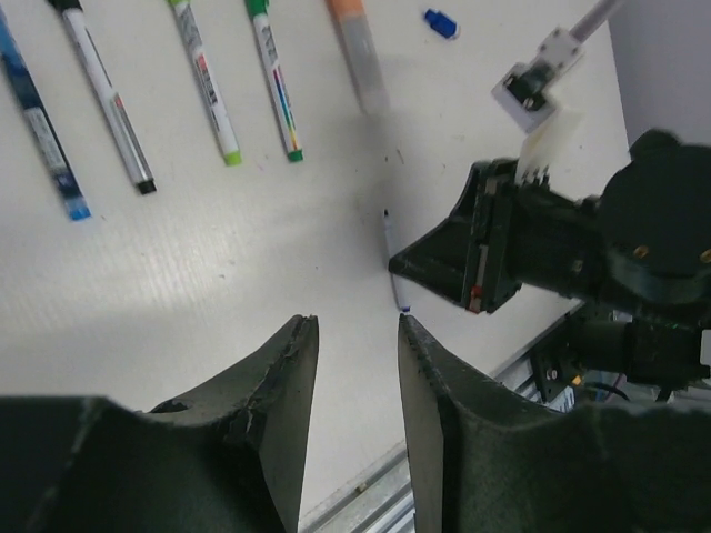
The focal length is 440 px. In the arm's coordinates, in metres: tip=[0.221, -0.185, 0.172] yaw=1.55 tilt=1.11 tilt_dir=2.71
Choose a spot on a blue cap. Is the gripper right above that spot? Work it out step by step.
Blue cap: at (442, 24)
Going straight down, the gripper lands at: (203, 315)
Offset right in the picture: about 0.203 m
Offset up in the picture: about 0.269 m
Picture right, in the arm's axes = (cos(yaw), sin(yaw)) = (cos(1.55), sin(1.55)) = (0.021, 1.000)
Picture up, in the arm's axes = (-sin(yaw), cos(yaw)) = (-1.000, 0.021)
Move = offset right * picture right + offset up * picture up = 0.203 * (0.021, 1.000) + 0.269 * (-1.000, 0.021) = (-0.265, 0.209) m
New position = tip + move = (0.221, -0.185) + (-0.265, 0.209) = (-0.044, 0.024) m
Distance to move = sqrt((-0.265)^2 + 0.209^2) = 0.337 m
Lined up (within 0.02 m)? 0.337 >= 0.02, so no
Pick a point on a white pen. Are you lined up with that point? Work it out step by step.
White pen: at (401, 300)
Going straight down, the gripper lands at: (203, 315)
Offset right in the picture: about 0.169 m
Offset up in the picture: about 0.013 m
Picture right, in the arm's axes = (cos(yaw), sin(yaw)) = (cos(1.55), sin(1.55)) = (0.021, 1.000)
Picture up, in the arm's axes = (-sin(yaw), cos(yaw)) = (-1.000, 0.021)
Move = offset right * picture right + offset up * picture up = 0.169 * (0.021, 1.000) + 0.013 * (-1.000, 0.021) = (-0.009, 0.169) m
New position = tip + move = (0.221, -0.185) + (-0.009, 0.169) = (0.212, -0.016) m
Distance to move = sqrt((-0.009)^2 + 0.169^2) = 0.169 m
Lined up (within 0.02 m)? 0.169 >= 0.02, so no
